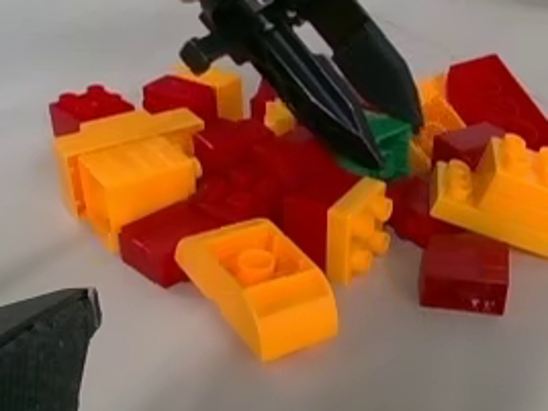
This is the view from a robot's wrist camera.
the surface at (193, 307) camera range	0.287 m
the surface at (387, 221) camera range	0.324 m
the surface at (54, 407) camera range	0.089 m
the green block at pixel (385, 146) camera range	0.322 m
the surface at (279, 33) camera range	0.308 m
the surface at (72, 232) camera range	0.332 m
